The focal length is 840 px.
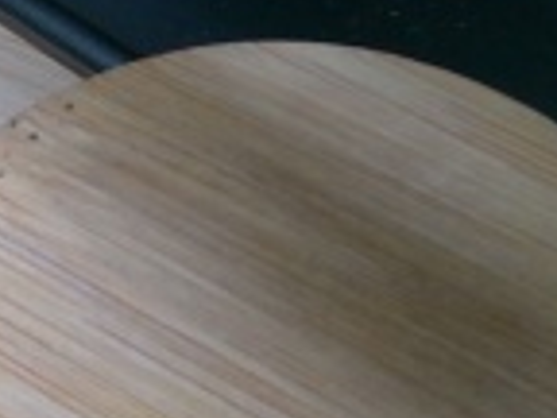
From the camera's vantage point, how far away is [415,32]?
16.2 cm

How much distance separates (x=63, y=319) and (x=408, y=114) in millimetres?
28

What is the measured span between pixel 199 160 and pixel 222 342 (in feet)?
0.04

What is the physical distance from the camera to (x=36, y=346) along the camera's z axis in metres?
0.05

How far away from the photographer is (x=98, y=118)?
0.06 m

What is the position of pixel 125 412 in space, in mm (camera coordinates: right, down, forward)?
(-10, 13, 51)

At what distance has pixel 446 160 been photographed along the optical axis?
6.1 centimetres

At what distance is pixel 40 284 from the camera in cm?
5.5

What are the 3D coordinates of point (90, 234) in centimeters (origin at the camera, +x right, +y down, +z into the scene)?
(-1.3, 0.2, 5.6)

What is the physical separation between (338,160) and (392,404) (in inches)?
0.68

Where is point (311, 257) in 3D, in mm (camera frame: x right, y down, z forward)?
(2, 3, 57)

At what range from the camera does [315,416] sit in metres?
0.05

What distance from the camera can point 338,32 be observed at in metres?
0.16

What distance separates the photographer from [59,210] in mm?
57

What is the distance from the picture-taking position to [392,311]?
0.06m

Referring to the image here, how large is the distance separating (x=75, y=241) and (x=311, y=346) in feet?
0.06
